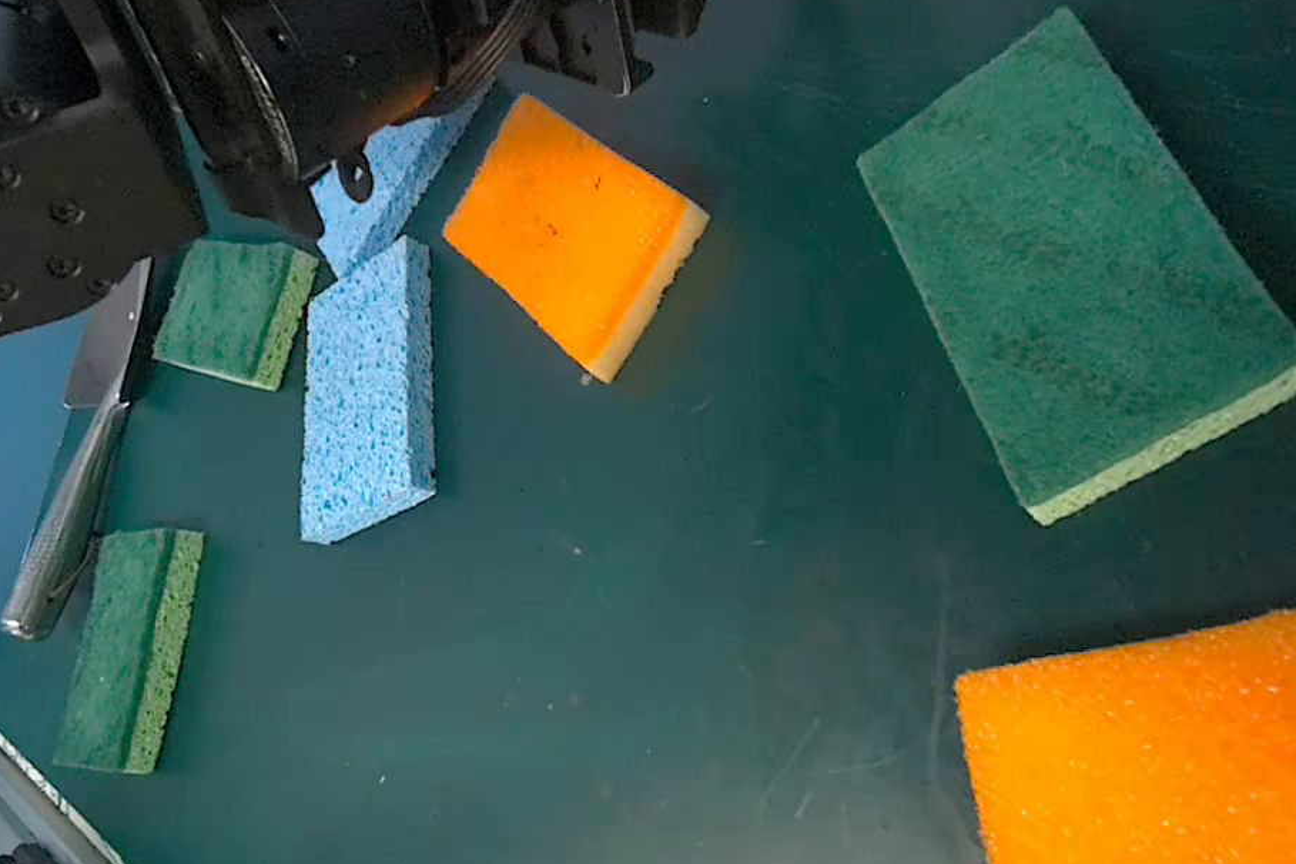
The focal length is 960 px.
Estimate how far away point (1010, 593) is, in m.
0.257
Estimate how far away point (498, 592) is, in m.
0.377
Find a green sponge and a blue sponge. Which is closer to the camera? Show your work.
Green sponge: pixel (1118, 342), depth ≈ 23.8 cm
Blue sponge: pixel (367, 325), depth ≈ 45.5 cm
Comparison: 23.8 < 45.5
Closer: green sponge
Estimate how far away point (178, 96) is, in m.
0.221
